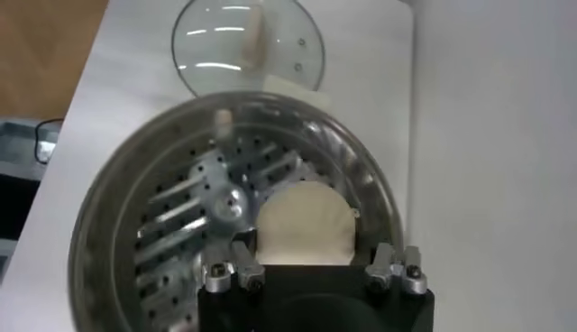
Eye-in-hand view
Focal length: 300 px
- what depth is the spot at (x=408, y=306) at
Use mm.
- 136 mm
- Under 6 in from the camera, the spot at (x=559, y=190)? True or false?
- False
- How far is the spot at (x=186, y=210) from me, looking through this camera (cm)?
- 32.6 cm
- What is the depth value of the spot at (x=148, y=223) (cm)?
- 31.6 cm
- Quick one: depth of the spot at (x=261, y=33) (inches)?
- 19.8 in
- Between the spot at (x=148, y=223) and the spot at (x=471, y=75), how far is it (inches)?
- 19.4 in
